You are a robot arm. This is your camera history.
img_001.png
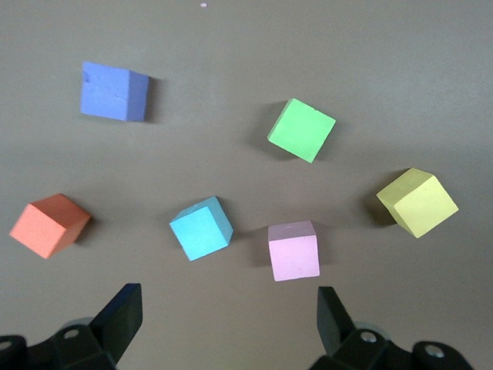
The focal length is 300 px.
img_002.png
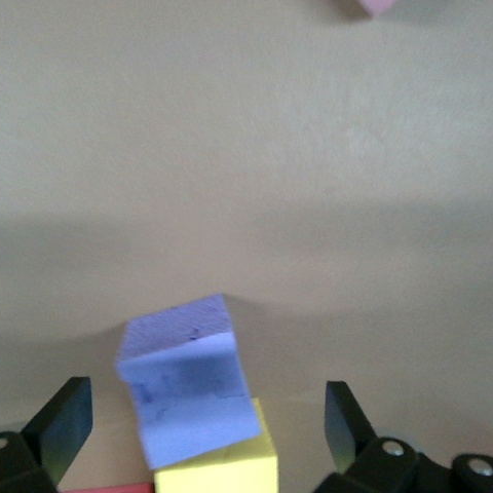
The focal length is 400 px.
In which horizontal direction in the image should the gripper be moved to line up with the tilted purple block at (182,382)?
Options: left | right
left
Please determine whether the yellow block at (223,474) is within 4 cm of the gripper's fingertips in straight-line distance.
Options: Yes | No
No
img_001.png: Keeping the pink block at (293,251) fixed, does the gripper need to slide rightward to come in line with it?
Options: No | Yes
Yes
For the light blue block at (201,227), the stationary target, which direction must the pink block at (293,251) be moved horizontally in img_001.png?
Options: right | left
left
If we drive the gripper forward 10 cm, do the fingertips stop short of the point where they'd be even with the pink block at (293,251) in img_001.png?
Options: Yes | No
Yes
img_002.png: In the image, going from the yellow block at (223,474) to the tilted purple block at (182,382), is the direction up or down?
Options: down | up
up
